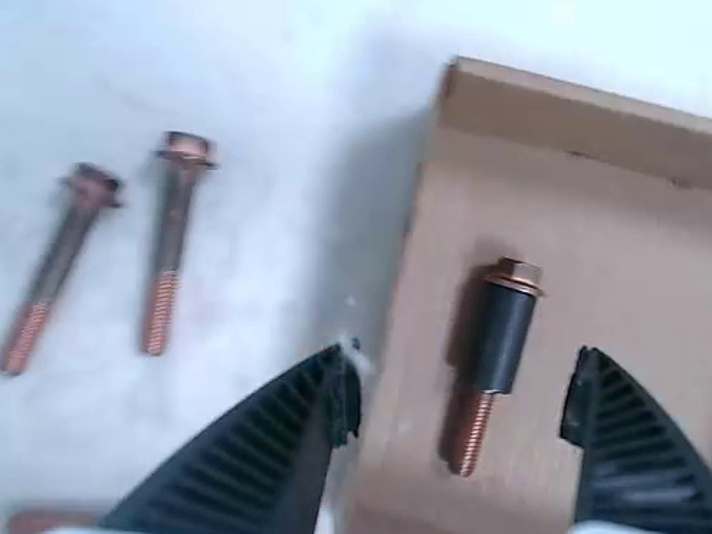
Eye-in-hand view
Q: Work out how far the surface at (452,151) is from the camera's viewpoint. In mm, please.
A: 224 millimetres.
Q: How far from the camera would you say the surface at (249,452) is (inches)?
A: 3.9 inches.
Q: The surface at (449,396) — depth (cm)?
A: 22.5 centimetres.
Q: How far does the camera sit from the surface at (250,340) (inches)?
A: 8.9 inches.
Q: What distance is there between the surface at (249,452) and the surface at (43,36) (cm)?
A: 18.6 centimetres.
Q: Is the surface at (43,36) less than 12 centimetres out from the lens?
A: Nope.
